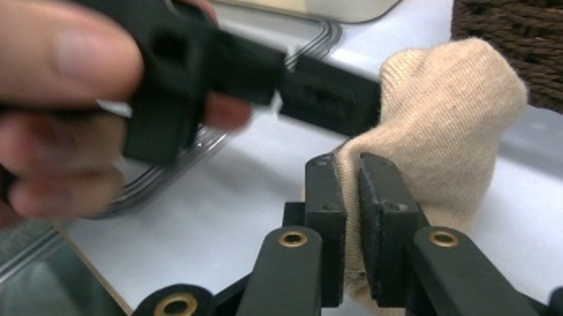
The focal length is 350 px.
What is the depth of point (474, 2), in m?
0.156
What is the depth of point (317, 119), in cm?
11.6
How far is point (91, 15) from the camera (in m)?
0.086
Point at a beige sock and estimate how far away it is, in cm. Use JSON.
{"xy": [455, 93], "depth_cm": 9.2}
